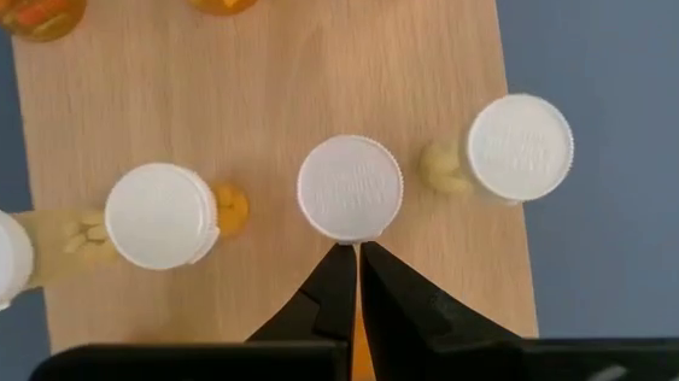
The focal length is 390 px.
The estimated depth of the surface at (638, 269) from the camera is 20.0 cm.
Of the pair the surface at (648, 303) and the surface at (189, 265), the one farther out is the surface at (648, 303).
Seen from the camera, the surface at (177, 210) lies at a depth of 9.7 cm.
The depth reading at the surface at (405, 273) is 8.5 cm.
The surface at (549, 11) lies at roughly 20.4 cm from the camera.
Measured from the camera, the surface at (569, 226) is 20.2 cm away.
